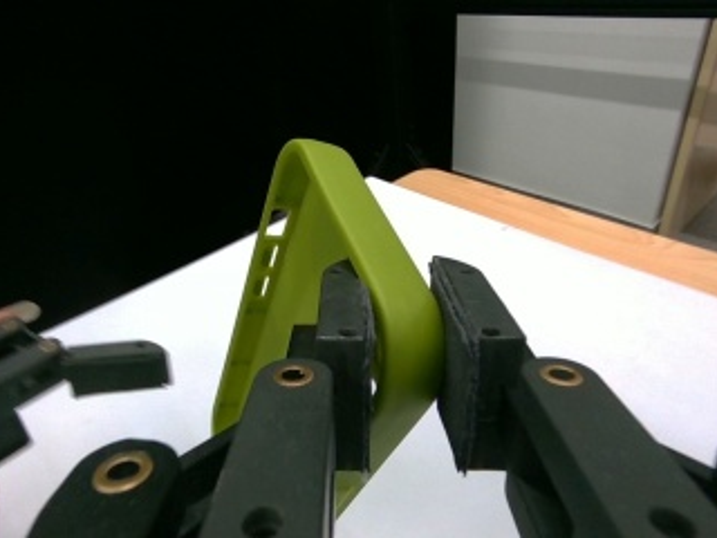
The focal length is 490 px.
the surface at (355, 283) compared to the surface at (173, 254), nearer - The surface at (355, 283).
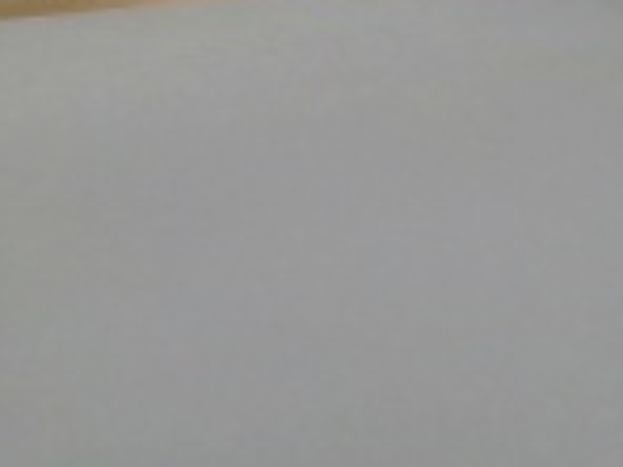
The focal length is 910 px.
the surface at (124, 86) compared to the surface at (170, 397), nearer - The surface at (170, 397).
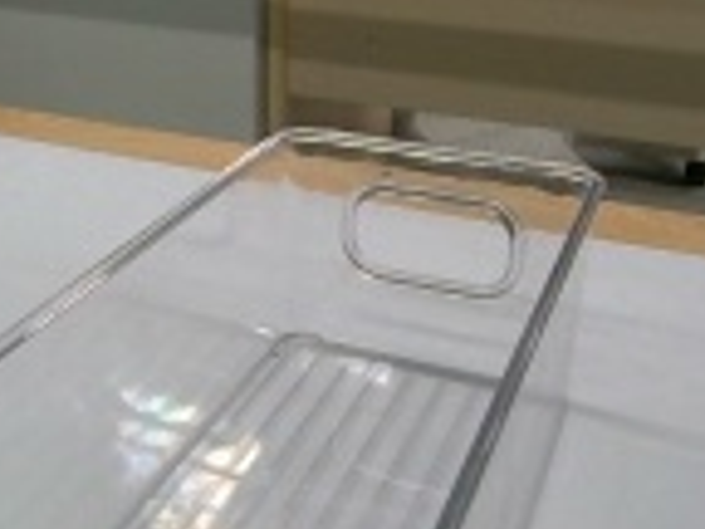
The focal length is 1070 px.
the surface at (536, 41) compared to the surface at (80, 306), nearer - The surface at (80, 306).
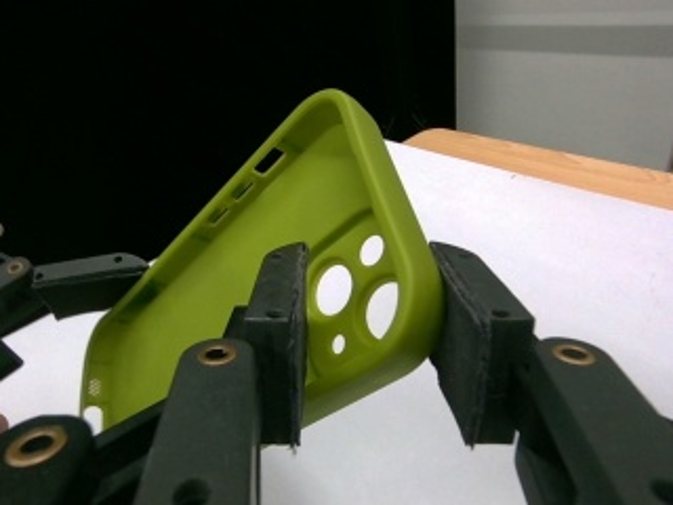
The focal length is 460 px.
the case seen at (230, 240) compared to the surface at (392, 453), nearer - The case seen at (230, 240).
